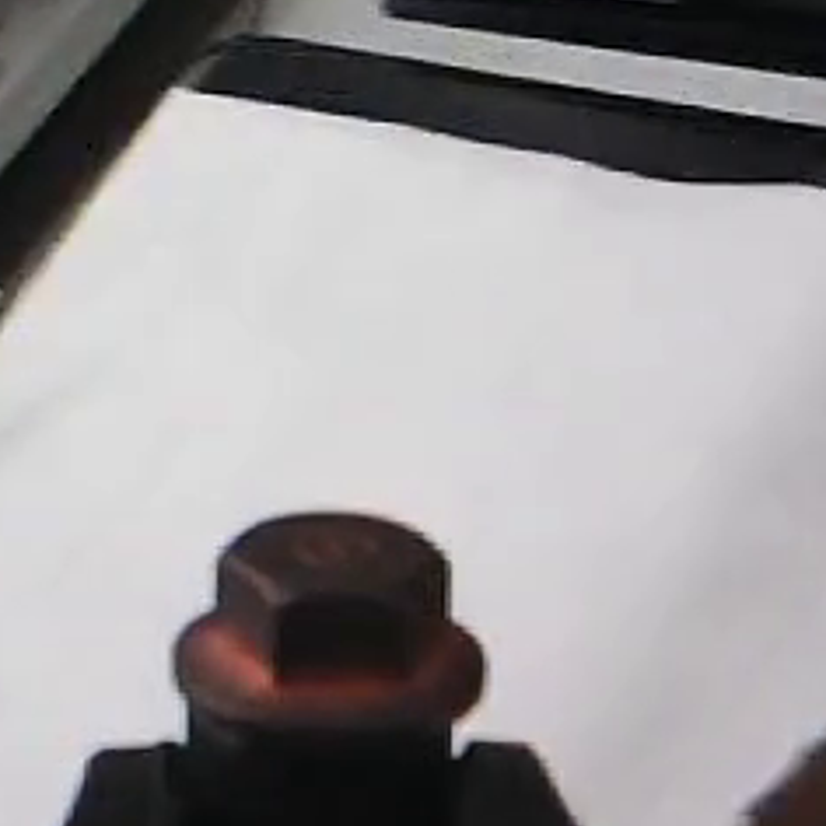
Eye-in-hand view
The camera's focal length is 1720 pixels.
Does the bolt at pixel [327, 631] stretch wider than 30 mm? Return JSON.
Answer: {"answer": false}
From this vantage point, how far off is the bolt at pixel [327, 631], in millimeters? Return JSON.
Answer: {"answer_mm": 99}
